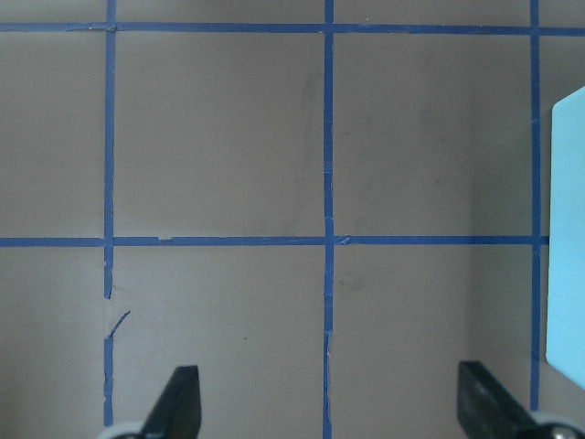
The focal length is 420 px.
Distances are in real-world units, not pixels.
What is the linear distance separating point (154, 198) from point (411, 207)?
11.41 inches

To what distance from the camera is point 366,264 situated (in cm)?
48.0

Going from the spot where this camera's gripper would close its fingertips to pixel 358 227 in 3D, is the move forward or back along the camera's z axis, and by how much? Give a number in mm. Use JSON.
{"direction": "forward", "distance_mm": 320}

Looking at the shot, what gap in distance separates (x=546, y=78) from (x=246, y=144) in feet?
1.16

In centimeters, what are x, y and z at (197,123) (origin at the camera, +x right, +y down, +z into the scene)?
(-11.2, -10.5, 47.3)

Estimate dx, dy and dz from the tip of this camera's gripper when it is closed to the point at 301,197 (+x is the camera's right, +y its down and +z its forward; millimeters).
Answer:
(-7, -82, 318)

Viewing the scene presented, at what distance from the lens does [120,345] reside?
18.61 inches

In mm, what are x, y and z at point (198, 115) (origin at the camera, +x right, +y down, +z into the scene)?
(-111, -113, 473)

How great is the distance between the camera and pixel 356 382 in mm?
481

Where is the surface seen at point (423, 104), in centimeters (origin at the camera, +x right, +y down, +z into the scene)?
(14.3, -12.7, 48.1)

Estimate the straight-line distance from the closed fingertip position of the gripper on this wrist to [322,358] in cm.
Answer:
33.6

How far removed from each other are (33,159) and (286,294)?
12.59 inches

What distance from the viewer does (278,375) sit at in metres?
0.48

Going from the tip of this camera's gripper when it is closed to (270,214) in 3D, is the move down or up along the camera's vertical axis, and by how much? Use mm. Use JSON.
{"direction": "up", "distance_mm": 63}

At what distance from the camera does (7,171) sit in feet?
1.53

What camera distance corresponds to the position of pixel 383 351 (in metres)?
0.48

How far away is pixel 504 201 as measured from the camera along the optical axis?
1.589 feet

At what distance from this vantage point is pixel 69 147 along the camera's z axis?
1.540 feet

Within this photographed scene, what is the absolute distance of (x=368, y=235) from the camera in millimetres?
480

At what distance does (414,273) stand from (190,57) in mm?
351

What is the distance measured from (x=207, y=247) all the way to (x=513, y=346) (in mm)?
368

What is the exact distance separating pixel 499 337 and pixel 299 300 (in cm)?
23.5
